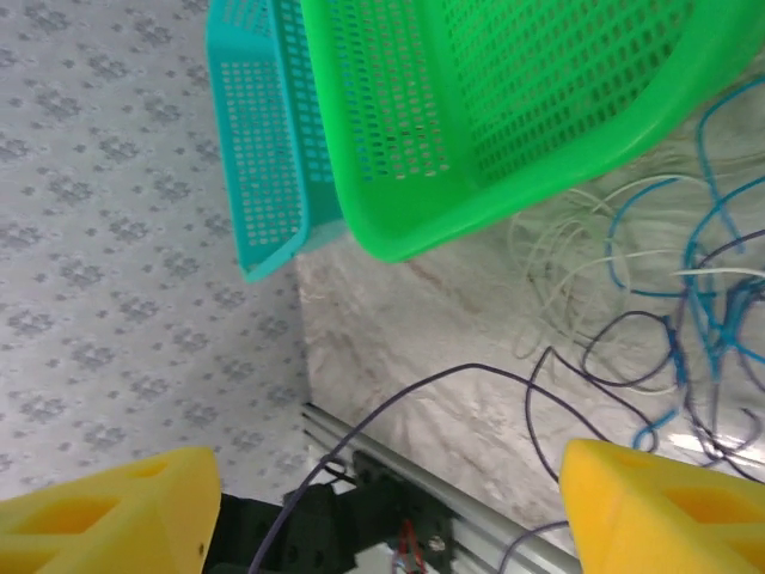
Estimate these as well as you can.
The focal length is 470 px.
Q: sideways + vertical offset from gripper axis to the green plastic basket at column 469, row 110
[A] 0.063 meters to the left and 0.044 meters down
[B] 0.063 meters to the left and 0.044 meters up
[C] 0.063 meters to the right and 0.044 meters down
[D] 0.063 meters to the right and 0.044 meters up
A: D
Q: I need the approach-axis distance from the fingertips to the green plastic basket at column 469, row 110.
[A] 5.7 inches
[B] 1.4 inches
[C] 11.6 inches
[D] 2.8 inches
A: C
